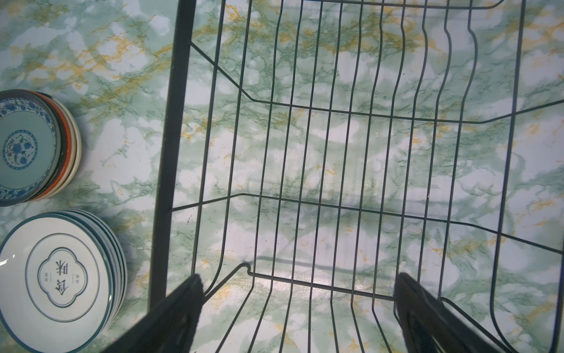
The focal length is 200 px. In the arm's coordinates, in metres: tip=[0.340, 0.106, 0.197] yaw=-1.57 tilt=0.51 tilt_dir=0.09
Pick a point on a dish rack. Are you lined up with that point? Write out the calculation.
Dish rack: at (166, 153)
Going straight down, the gripper lands at: (301, 218)
Gap right in the picture ≈ -0.092 m
Gap up in the picture ≈ 0.065 m
Picture right, in the arm's axes = (cos(yaw), sin(yaw)) = (cos(-1.57), sin(-1.57)) = (0.001, -1.000)
Picture up, in the arm's axes = (-sin(yaw), cos(yaw)) = (1.000, 0.001)
Move = gap right · picture right + gap up · picture up = -0.092 · (0.001, -1.000) + 0.065 · (1.000, 0.001) = (0.065, 0.092) m
Target = tip + move = (0.340, 0.106) + (0.065, 0.092) = (0.405, 0.198) m
Length of the move = √(0.065² + 0.092²) = 0.113 m
Lined up (within 0.02 m)? 0.113 ≥ 0.02, so no
